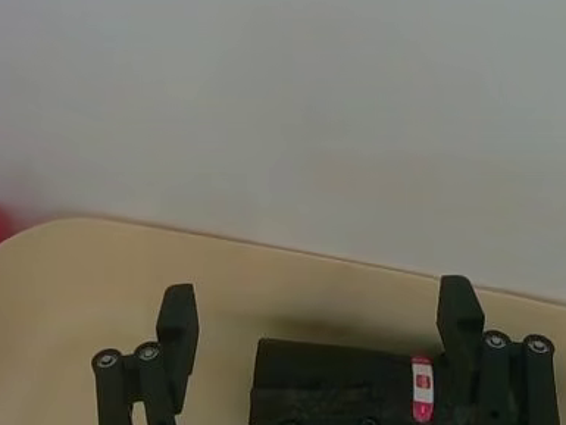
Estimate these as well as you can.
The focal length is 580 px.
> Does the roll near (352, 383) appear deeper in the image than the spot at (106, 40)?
yes
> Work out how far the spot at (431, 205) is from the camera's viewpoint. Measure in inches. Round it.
11 in
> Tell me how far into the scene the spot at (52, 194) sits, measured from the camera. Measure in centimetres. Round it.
32 cm
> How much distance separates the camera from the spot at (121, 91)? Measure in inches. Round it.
10 in
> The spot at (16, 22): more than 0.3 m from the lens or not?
no
